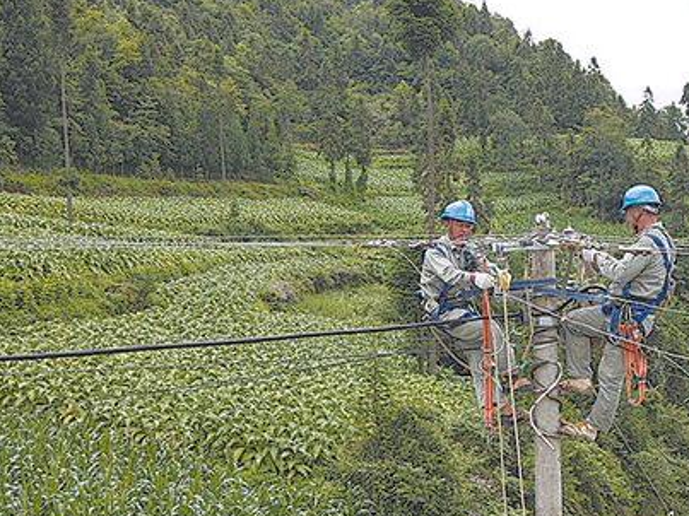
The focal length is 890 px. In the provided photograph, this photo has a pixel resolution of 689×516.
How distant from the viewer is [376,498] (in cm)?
1349

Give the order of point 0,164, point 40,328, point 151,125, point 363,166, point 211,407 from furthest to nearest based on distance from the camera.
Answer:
1. point 363,166
2. point 151,125
3. point 0,164
4. point 40,328
5. point 211,407

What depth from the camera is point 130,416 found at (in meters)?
15.5

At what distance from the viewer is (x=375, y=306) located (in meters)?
30.6

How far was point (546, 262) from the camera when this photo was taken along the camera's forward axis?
6.40 meters

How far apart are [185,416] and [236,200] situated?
33.0 meters

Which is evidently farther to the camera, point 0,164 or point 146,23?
point 146,23

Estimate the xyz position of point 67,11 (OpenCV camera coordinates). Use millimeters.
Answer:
(-11279, -10108, 37037)

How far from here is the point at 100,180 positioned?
46933mm

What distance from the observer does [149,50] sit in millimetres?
59619

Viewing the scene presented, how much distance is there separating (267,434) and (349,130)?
5028 cm

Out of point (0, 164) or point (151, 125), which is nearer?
point (0, 164)

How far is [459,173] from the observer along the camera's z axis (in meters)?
63.9

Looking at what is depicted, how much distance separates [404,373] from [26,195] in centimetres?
2222

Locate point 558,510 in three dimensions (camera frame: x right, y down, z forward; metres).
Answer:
(1.47, 1.73, 6.08)

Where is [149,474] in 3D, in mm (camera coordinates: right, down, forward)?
(-2633, 2933, 12421)

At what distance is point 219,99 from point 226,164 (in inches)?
162

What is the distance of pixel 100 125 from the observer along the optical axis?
49.0 meters

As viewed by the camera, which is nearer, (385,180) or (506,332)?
(506,332)

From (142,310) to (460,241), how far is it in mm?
18469

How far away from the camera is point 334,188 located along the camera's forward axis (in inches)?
2395

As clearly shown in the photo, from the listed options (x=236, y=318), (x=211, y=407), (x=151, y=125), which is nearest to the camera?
(x=211, y=407)

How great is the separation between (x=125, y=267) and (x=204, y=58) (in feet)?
148
